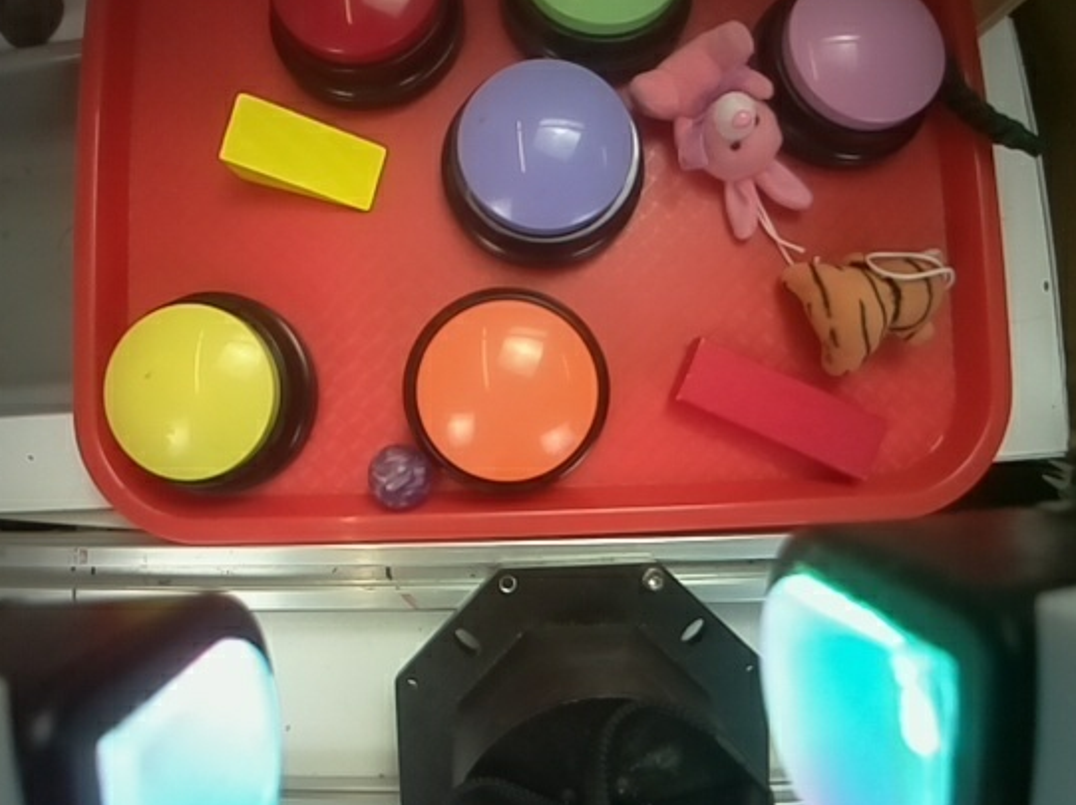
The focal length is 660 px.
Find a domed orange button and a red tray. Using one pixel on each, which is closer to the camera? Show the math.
Domed orange button: pixel (510, 390), depth ≈ 25.8 cm
Red tray: pixel (144, 150), depth ≈ 29.9 cm
Comparison: 25.8 < 29.9
Closer to the camera: domed orange button
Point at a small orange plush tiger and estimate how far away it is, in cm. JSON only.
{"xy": [862, 305], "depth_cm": 25.7}
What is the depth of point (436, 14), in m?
0.275
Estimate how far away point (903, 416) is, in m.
0.294
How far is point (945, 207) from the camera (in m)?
0.296
